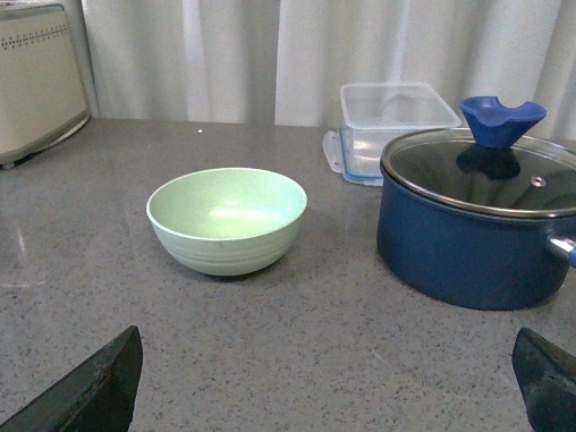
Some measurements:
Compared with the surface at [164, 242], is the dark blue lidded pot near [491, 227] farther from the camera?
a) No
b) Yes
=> a)
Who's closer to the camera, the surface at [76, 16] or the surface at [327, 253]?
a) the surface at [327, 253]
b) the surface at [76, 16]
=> a)
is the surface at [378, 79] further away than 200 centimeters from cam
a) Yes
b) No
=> b)
